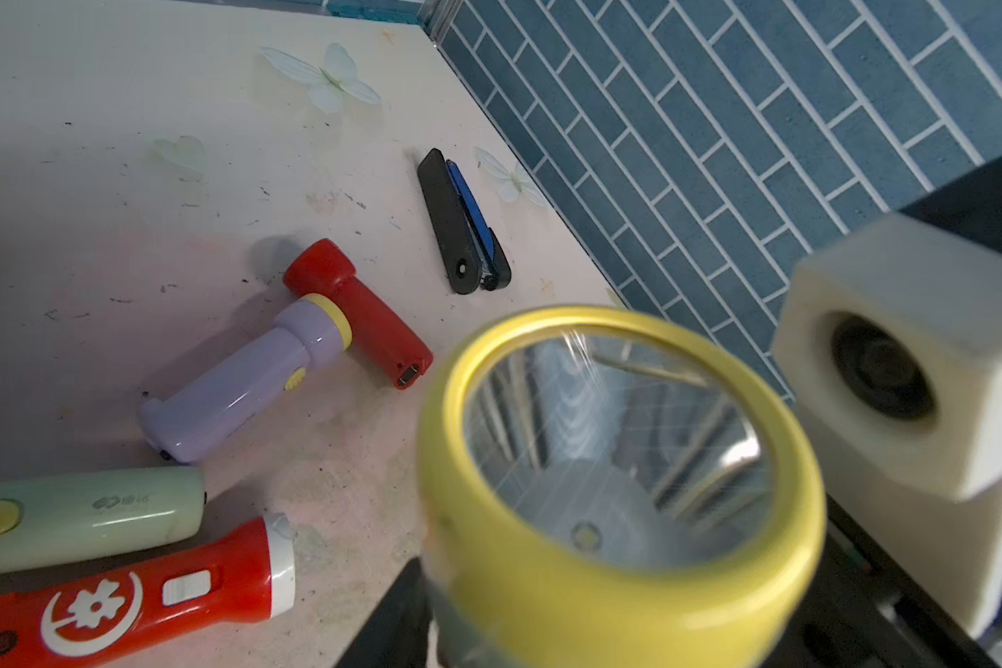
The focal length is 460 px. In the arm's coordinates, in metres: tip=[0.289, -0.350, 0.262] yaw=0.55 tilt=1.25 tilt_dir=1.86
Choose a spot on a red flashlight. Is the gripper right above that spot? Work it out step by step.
Red flashlight: at (321, 270)
Where the gripper would land: (258, 649)
Gap right in the picture ~ -0.041 m, ignoring height (the point only appears right of the landing spot because of the viewpoint)
Gap up in the picture ~ 0.206 m
Picture right, in the arm's axes = (cos(yaw), sin(yaw)) = (cos(0.55), sin(0.55)) = (0.853, 0.523)
Picture up, in the arm's axes = (-sin(yaw), cos(yaw)) = (-0.523, 0.853)
Move = gap right * picture right + gap up * picture up = -0.041 * (0.853, 0.523) + 0.206 * (-0.523, 0.853) = (-0.143, 0.154) m
New position = tip + move = (0.289, -0.350) + (-0.143, 0.154) = (0.146, -0.196) m
Length of the move = sqrt((-0.143)**2 + 0.154**2) = 0.210 m
Lined up (within 0.02 m)? 0.210 >= 0.02, so no
